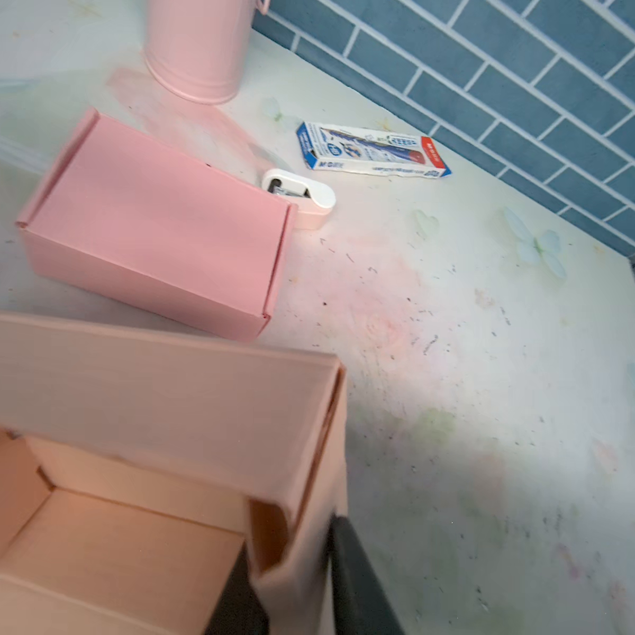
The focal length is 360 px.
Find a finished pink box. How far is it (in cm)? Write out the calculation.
Pixel: (137, 223)
Edge pixels: (127, 303), (195, 159)
Apparent size = sqrt((195 - 127)^2 + (303 - 159)^2) = 159 px
Real size ≈ 11.0 cm
Distance from the camera = focal length * real size / apparent size = 360 * 11.0 / 159 = 24.9 cm
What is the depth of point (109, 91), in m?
0.314
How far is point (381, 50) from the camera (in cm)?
45.1
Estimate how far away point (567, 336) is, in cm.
43.8
